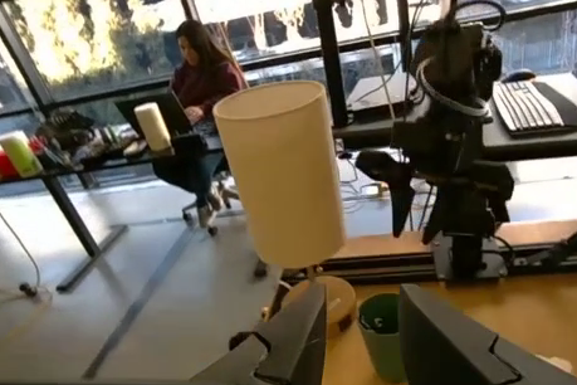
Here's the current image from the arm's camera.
**Question:** Which vertical line of a 3x3 composition grid lies closer to the teal cup: left or right?
**Answer:** right

**Question:** Which of the large white cylinder located at (273, 117) or the teal cup would come nearer the other if slid leftward in the camera's view?
**Answer:** the teal cup

**Question:** If the photo is cropped starting at the upper edge, would the teal cup be removed before the large white cylinder located at (273, 117)?
**Answer:** no

